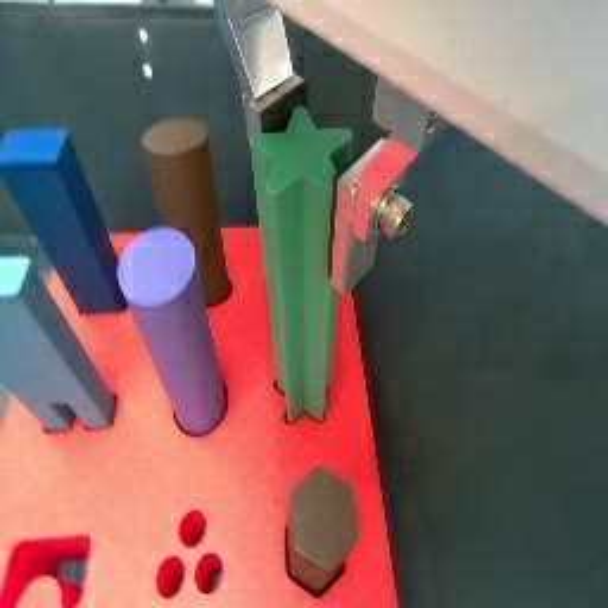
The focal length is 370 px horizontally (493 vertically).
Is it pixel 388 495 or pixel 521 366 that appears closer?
pixel 521 366

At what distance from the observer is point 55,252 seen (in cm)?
22.3

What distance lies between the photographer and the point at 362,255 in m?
0.136

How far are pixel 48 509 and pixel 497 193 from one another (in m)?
0.317

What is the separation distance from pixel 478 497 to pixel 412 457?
46 mm

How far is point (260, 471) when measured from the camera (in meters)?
0.218

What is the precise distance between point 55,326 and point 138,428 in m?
0.076

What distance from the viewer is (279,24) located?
12.4 centimetres

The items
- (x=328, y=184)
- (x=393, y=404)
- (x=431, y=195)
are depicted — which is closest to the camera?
(x=328, y=184)

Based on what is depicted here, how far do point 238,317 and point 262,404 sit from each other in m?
0.055

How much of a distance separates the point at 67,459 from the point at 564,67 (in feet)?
0.847

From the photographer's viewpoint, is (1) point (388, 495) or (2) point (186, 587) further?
(1) point (388, 495)

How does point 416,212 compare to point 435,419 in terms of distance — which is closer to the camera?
point 435,419

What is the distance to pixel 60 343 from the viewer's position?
176 millimetres

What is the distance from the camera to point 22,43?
280 mm

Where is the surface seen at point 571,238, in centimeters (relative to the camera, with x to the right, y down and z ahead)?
(15.7, -2.8, 21.0)

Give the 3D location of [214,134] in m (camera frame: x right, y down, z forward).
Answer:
(-0.071, -0.110, 0.319)

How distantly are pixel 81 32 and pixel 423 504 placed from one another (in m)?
0.348

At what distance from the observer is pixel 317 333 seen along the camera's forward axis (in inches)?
7.01

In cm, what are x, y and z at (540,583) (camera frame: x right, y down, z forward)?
(11.4, 9.8, 17.2)

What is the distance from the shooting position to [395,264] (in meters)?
0.309

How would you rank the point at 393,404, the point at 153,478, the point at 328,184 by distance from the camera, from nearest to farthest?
the point at 328,184 → the point at 153,478 → the point at 393,404

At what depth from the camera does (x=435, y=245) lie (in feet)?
0.927
